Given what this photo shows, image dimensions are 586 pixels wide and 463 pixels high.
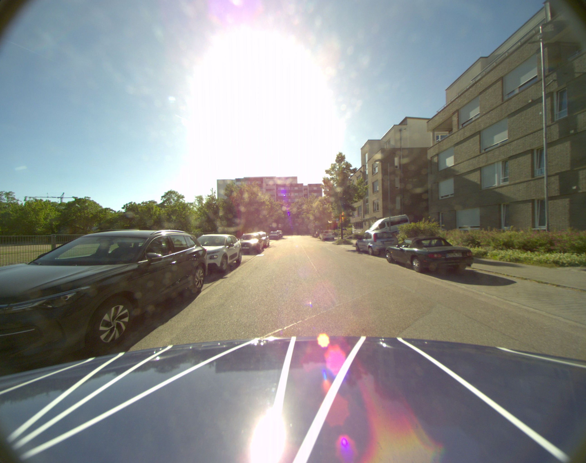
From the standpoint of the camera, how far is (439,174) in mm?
20502

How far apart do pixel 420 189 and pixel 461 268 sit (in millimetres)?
26834

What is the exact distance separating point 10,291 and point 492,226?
22.2 metres

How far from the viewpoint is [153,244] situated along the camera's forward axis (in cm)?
418

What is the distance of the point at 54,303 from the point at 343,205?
22623 mm

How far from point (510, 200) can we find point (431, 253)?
12649mm

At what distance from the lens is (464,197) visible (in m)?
17.6

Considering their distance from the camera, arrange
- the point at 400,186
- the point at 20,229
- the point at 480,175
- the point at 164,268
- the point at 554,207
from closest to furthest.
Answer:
the point at 164,268
the point at 554,207
the point at 480,175
the point at 400,186
the point at 20,229

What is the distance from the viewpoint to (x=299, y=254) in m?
14.3

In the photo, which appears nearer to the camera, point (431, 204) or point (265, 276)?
point (265, 276)

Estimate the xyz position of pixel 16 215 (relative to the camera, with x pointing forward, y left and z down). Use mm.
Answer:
(48032, 64848, -4345)

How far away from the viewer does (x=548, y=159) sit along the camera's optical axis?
11783 mm

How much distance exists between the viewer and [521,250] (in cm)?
928

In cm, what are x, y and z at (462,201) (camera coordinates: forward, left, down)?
(1784, -1459, -276)

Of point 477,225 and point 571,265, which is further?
point 477,225

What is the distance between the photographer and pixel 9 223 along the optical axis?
49223 mm

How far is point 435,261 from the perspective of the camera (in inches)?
252

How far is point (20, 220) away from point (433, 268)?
82368 millimetres

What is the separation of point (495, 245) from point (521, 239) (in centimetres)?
92

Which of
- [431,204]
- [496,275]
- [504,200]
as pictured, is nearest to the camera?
[496,275]

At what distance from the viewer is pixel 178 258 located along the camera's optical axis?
4.74 meters

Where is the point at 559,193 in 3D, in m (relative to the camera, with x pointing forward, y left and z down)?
(11.37, -14.64, -2.20)

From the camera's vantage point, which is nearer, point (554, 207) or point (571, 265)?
point (571, 265)
